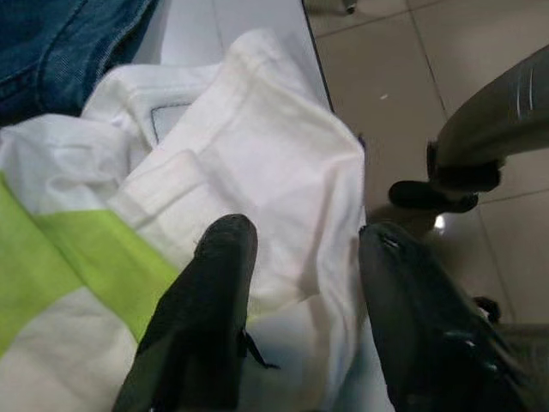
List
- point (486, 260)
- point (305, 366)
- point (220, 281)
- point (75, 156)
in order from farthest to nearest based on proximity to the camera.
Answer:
point (486, 260) → point (75, 156) → point (305, 366) → point (220, 281)

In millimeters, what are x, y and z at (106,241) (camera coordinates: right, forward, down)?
(-54, 112, 10)

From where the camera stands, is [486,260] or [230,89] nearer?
[230,89]

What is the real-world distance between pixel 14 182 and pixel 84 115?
0.161 feet

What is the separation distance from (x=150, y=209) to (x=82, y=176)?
3.1 centimetres

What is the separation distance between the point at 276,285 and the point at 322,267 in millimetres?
17

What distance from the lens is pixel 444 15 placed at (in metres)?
0.883

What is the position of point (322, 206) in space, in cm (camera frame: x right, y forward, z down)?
(1.5, 11.5, -0.1)

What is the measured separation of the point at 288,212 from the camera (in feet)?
0.389

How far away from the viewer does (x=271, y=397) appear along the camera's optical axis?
90 millimetres

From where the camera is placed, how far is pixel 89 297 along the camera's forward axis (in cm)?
10.4

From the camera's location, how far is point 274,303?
105mm

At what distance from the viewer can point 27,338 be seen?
0.315 ft

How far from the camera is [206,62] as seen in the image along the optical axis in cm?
15.4

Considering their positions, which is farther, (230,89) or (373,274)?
(230,89)

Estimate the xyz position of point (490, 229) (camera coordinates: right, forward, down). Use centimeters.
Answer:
(47.7, 77.4, 4.5)

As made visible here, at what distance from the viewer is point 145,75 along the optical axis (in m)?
0.146

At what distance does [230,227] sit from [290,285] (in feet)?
0.104

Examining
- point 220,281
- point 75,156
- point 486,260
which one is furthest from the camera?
point 486,260

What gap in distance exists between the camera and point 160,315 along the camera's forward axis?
0.064 meters

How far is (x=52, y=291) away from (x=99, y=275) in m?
0.013

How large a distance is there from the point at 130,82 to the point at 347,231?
0.353ft

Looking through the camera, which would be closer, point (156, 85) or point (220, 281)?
point (220, 281)
